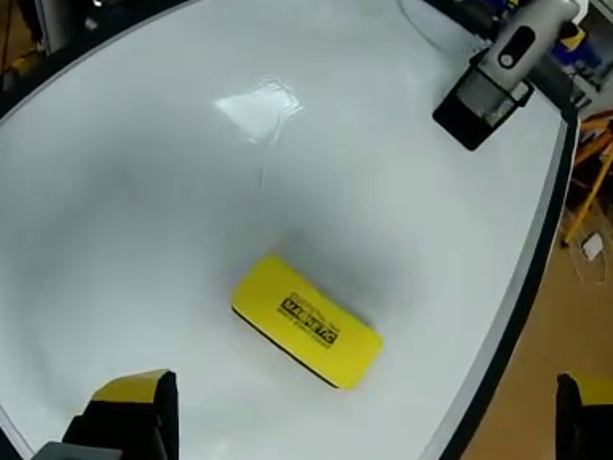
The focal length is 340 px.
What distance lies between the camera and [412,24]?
1.585 feet

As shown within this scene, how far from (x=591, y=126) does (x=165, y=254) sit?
2.11 meters

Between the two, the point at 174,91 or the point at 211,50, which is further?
the point at 211,50

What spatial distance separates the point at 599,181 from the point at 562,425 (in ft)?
5.92

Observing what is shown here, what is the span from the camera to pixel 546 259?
1.103ft

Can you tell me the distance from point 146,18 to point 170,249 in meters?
0.36

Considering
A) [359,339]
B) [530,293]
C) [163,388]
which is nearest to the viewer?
[163,388]

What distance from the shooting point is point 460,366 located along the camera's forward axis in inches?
10.27

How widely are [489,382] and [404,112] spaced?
317mm

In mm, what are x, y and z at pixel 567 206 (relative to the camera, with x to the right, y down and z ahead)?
(1452, -138, 1476)

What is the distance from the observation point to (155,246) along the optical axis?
10.25 inches

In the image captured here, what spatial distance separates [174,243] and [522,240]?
1.202ft

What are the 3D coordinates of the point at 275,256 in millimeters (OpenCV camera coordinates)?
(-26, 21, 277)

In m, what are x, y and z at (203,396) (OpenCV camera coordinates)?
(-0.081, 0.121, 0.221)

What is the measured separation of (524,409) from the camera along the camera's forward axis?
101.0cm

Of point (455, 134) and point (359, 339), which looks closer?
point (359, 339)

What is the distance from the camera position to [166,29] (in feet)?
1.21

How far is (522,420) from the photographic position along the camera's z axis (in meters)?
0.99

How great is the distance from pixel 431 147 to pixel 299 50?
0.21 meters

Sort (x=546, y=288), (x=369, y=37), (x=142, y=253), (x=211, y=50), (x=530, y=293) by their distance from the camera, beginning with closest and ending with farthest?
1. (x=142, y=253)
2. (x=530, y=293)
3. (x=211, y=50)
4. (x=369, y=37)
5. (x=546, y=288)

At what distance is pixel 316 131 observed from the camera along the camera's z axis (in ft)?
1.11

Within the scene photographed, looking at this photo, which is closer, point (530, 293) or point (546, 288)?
point (530, 293)

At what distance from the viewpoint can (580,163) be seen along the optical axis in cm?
142.4
